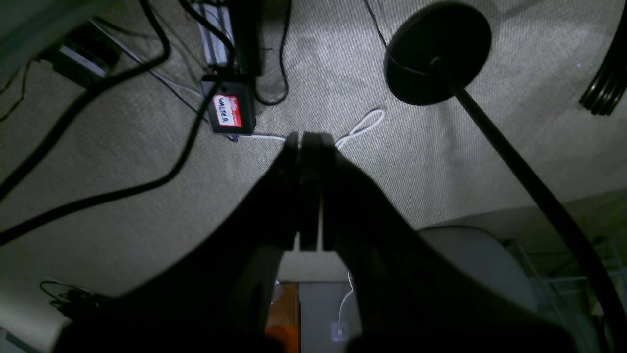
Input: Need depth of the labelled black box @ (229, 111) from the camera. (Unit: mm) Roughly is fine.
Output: About 587mm from the camera.
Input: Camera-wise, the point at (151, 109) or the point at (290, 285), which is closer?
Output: The point at (151, 109) is closer to the camera.
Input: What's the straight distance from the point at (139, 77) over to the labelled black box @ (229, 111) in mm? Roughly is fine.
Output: 229mm or so.
